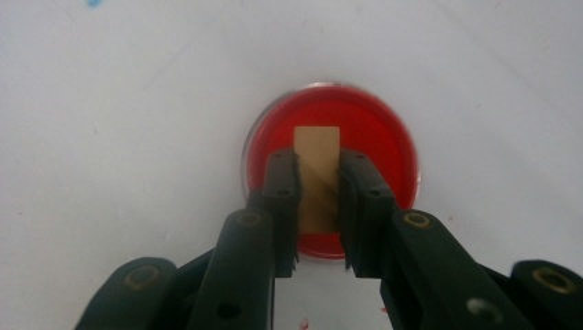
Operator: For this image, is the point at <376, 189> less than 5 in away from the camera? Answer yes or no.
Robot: yes
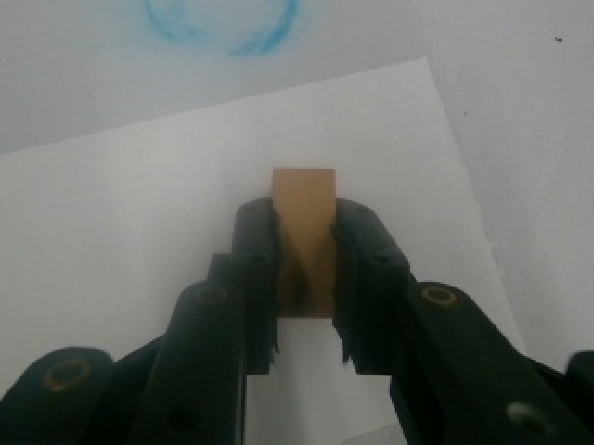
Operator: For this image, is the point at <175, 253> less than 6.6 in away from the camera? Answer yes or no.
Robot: yes
